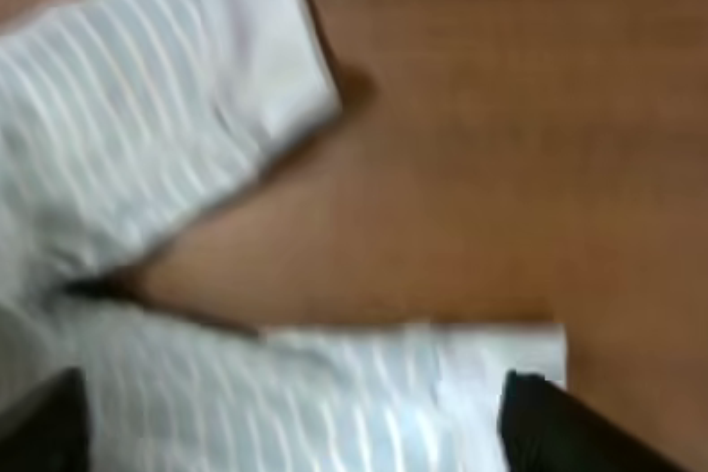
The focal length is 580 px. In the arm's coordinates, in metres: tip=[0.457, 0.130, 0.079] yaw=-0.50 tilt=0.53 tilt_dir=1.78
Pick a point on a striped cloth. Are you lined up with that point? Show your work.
Striped cloth: at (122, 106)
Going straight down, the gripper lands at: (413, 293)
Gap right in the picture: about -0.106 m
Gap up in the picture: about 0.059 m
Picture right, in the arm's axes = (cos(yaw), sin(yaw)) = (cos(-0.50), sin(-0.50)) = (0.878, -0.479)
Picture up, in the arm's axes = (-sin(yaw), cos(yaw)) = (0.479, 0.878)
Move = gap right * picture right + gap up * picture up = -0.106 * (0.878, -0.479) + 0.059 * (0.479, 0.878) = (-0.065, 0.103) m
Target = tip + move = (0.457, 0.130) + (-0.065, 0.103) = (0.392, 0.233) m
Length of the move = sqrt((-0.065)^2 + 0.103^2) = 0.122 m
Lined up (within 0.02 m)? 0.122 >= 0.02, so no
